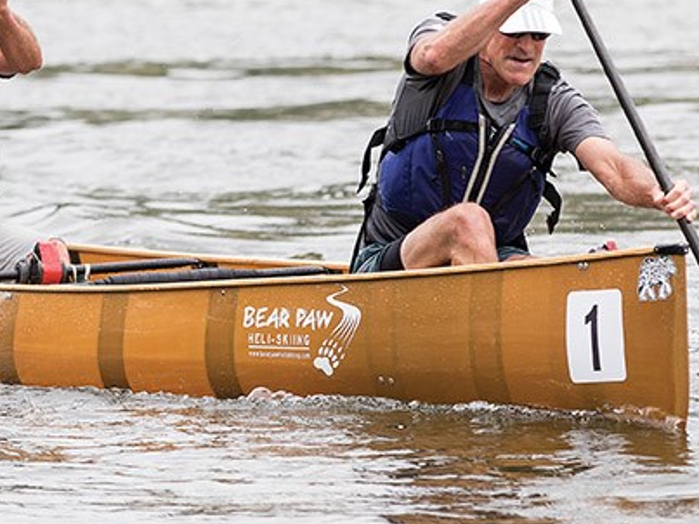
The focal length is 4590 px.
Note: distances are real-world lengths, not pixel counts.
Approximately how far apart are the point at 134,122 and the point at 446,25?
17.2m

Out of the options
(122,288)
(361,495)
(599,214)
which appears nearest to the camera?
(361,495)

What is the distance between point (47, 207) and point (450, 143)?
11325mm

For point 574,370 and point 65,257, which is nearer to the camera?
point 574,370

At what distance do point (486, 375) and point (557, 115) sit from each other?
0.95 meters

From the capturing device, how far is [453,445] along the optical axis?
15.7 metres

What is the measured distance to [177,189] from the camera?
28388mm

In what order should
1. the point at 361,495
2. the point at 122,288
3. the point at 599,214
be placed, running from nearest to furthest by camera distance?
the point at 361,495 → the point at 122,288 → the point at 599,214

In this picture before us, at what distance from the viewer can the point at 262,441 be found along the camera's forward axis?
52.7 ft

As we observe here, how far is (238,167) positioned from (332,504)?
15.3 m

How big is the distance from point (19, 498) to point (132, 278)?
3915mm

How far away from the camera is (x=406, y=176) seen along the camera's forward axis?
16.6m

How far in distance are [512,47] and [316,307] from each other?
134 cm

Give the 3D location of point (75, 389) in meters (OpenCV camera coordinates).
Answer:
(-1.07, 0.50, 17.94)

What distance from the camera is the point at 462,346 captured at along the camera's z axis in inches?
634

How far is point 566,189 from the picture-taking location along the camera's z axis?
2745cm

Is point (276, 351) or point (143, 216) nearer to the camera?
point (276, 351)

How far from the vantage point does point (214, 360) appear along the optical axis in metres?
17.2

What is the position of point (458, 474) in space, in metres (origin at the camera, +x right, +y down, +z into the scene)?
(0.35, 0.69, 14.90)

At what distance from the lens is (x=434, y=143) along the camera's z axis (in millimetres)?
16272

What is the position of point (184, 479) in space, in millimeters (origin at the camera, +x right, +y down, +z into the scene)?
(-539, 712, 14998)

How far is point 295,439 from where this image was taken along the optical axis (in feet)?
52.7

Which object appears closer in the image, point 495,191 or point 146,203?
point 495,191
